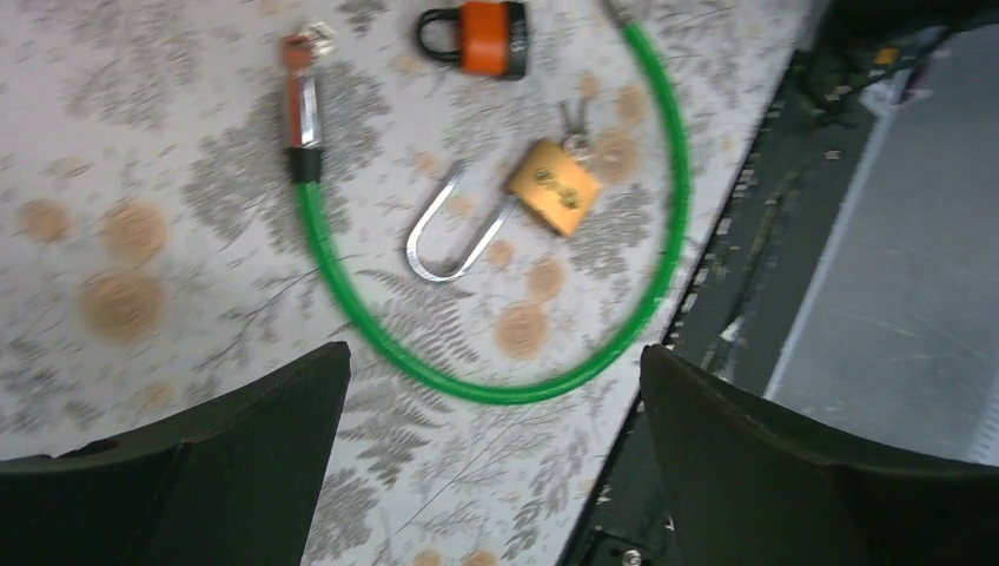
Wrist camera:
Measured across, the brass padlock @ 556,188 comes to 58 millimeters.
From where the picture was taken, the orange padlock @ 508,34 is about 316 millimeters away.
